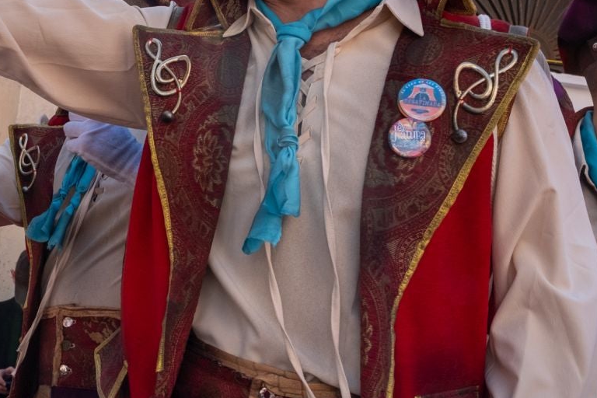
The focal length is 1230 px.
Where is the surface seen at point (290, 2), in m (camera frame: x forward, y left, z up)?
(2.34, 0.02, 0.37)

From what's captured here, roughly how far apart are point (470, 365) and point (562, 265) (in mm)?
226

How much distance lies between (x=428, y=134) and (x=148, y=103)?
1.56 feet

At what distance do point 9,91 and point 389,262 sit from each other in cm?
402

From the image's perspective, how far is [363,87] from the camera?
7.29 ft

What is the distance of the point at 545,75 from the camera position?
2297mm

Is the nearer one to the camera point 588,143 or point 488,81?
point 488,81

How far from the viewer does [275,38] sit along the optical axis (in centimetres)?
227

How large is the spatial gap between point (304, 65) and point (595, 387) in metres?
0.74

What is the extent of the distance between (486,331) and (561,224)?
221mm

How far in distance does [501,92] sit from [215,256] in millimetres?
563

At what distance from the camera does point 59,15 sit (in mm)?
2048

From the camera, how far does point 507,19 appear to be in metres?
6.08

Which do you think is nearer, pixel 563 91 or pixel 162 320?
pixel 162 320

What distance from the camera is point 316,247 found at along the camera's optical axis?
213 centimetres

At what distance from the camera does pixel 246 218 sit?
2.16 m

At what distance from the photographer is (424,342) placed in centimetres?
207

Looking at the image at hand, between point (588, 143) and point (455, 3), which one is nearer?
point (455, 3)

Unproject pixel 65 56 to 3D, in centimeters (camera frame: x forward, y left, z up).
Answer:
(209, 40, 25)

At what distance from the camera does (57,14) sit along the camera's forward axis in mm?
2046

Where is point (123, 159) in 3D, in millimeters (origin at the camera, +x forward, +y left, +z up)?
(3224, 463, 104)
